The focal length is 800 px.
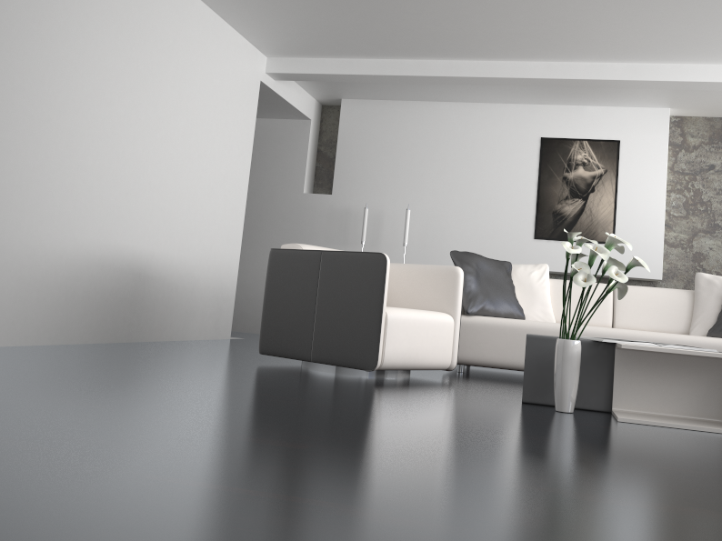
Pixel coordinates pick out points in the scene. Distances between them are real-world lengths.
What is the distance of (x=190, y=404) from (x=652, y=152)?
596cm

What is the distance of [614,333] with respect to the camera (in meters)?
5.10

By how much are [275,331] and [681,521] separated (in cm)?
317

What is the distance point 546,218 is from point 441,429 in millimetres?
5313

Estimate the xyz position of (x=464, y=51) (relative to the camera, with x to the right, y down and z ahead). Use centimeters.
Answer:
(84, -178, 636)

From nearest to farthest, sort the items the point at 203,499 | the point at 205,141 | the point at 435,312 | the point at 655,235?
the point at 203,499 < the point at 435,312 < the point at 205,141 < the point at 655,235

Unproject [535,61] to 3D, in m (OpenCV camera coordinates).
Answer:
(1.43, -1.72, 6.43)

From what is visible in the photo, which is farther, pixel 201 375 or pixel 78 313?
pixel 78 313

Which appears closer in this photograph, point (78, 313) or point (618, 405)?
point (618, 405)

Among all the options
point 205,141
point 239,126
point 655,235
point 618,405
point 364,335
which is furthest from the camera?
point 655,235

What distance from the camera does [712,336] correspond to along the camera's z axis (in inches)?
209

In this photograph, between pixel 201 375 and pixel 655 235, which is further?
pixel 655 235

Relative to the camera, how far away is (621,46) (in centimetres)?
589

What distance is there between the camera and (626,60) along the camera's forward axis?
6.18m

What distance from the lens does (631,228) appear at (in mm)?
7421

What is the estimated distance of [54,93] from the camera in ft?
14.3

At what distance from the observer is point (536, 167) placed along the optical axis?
7691mm

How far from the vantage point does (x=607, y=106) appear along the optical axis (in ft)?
24.8

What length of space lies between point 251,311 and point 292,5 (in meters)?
3.59

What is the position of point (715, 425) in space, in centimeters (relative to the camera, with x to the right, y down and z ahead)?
(148, 65, 337)

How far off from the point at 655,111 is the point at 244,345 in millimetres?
4414

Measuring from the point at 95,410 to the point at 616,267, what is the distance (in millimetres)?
2089

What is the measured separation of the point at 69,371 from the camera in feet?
11.0
